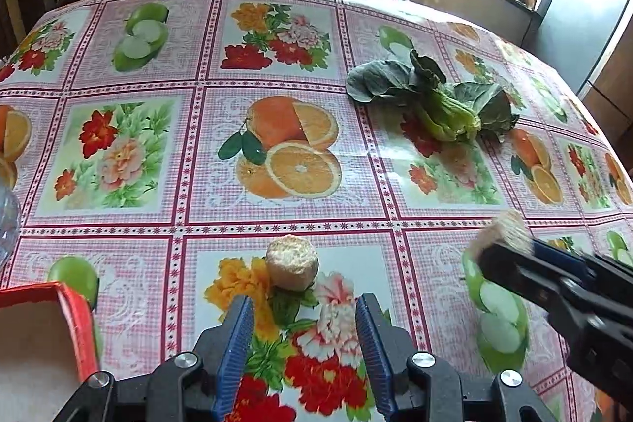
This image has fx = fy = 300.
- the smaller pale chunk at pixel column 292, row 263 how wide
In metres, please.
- 0.024 m.
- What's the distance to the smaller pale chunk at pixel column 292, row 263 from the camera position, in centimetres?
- 13.4 cm.
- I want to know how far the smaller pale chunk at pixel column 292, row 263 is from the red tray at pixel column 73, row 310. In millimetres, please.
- 100 mm.
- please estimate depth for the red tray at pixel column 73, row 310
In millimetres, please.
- 95 mm.
